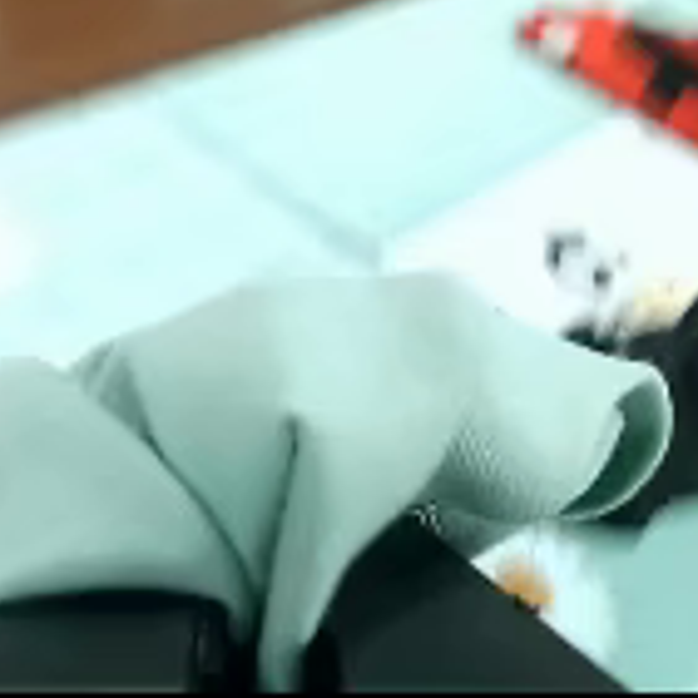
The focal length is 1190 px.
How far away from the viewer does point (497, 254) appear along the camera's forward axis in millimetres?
928

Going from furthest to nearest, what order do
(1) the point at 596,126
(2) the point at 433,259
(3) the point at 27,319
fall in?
(1) the point at 596,126, (2) the point at 433,259, (3) the point at 27,319

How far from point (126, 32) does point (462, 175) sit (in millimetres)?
298

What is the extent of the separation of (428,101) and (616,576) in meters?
0.485

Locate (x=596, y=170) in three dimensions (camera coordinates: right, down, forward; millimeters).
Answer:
(221, -160, 1073)

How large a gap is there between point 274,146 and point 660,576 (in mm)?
425

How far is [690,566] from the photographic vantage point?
770mm

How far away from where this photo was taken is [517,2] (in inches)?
49.68

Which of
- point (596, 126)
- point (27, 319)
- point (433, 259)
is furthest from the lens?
point (596, 126)

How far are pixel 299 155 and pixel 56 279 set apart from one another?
260 millimetres

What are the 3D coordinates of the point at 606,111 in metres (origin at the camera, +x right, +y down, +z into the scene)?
(0.250, -0.231, 1.164)

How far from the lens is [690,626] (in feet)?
2.405

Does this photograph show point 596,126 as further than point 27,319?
Yes

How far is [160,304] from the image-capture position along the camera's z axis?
0.758m

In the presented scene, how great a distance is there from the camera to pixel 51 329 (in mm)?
706

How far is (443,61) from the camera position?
1113mm

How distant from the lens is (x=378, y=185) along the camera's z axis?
0.937 meters

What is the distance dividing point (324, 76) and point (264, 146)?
135mm

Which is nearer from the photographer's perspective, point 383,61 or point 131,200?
point 131,200

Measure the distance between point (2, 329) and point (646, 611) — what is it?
0.417 metres

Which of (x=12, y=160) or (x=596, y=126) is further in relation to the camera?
(x=596, y=126)

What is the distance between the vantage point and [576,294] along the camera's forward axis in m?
0.929

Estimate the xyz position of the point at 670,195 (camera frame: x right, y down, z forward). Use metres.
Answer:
(0.291, -0.140, 1.093)
